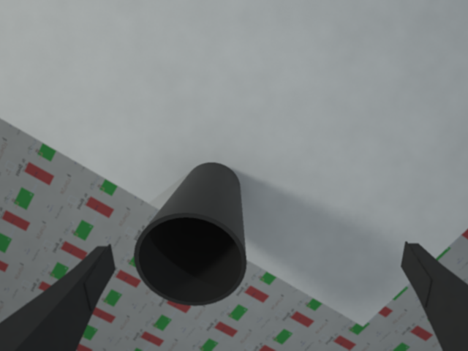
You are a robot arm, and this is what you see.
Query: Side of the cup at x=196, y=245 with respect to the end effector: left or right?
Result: left
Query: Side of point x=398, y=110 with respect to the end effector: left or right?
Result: right
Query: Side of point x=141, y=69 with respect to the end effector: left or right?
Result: left
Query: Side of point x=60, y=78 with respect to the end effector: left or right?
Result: left
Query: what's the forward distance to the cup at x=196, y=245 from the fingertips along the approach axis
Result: roughly 14.7 cm
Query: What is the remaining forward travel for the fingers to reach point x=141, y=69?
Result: roughly 20.1 cm
